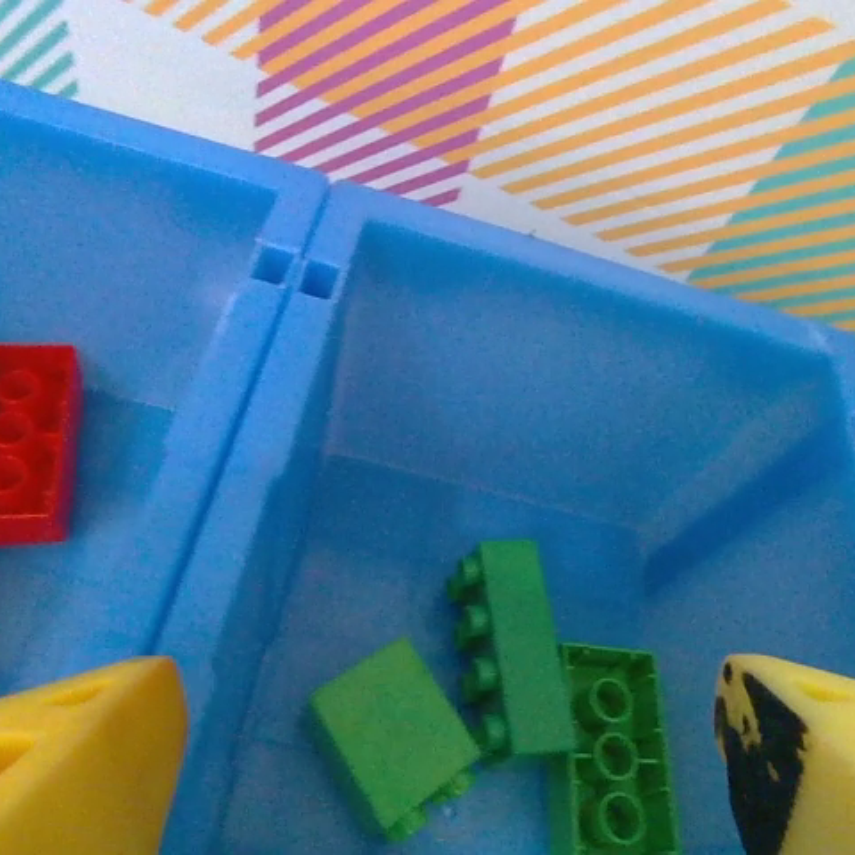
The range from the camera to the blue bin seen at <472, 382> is 22.0 centimetres.
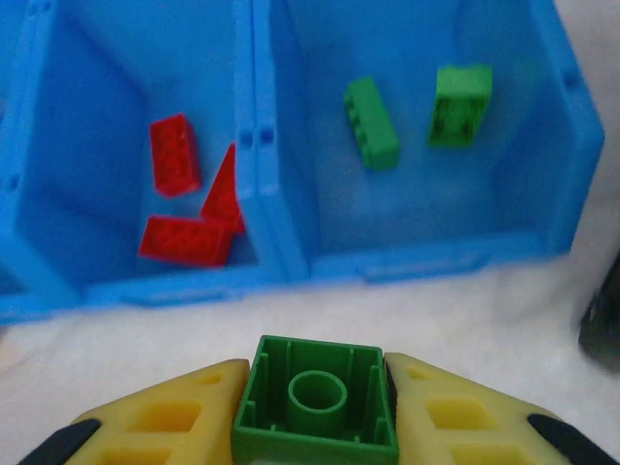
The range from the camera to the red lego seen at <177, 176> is 30.5 centimetres.
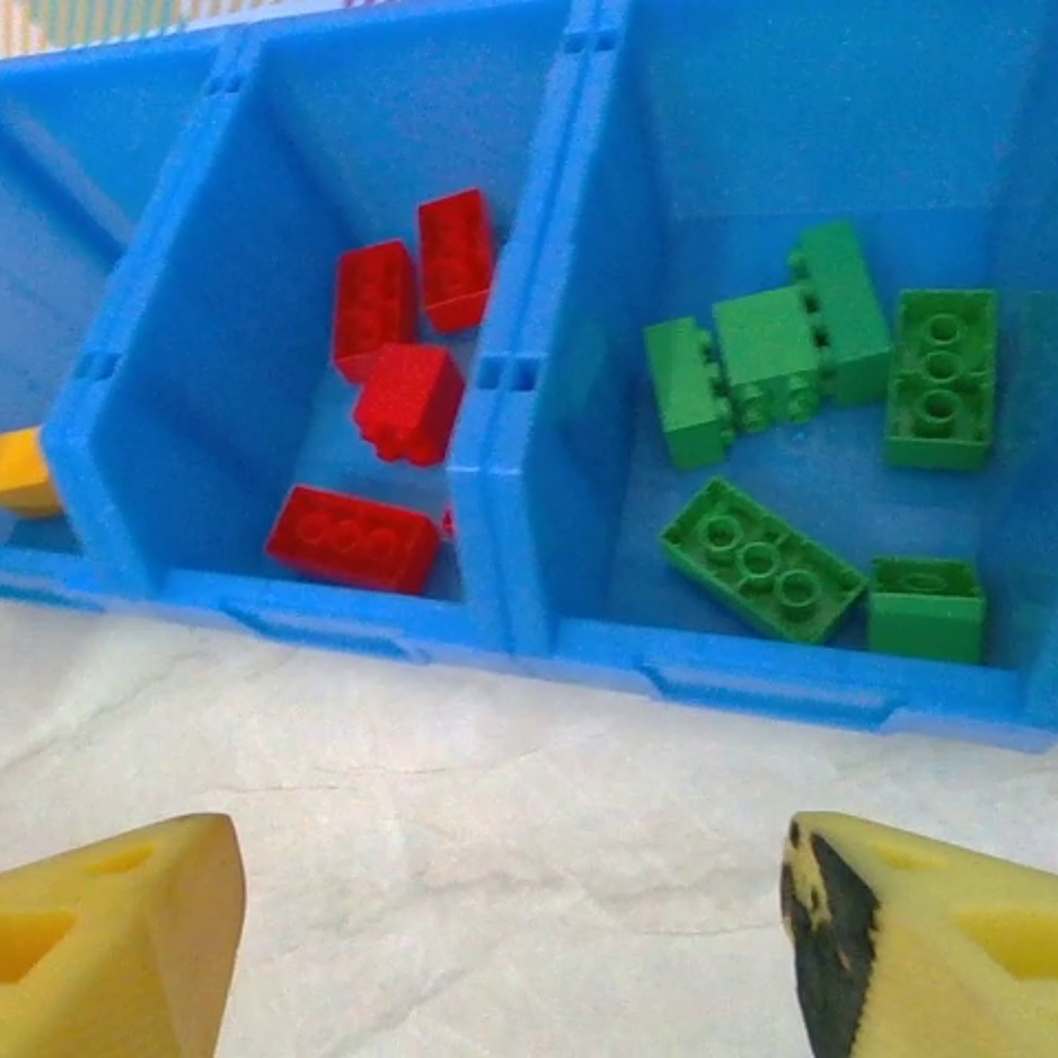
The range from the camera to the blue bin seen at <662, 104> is 34.3 centimetres.
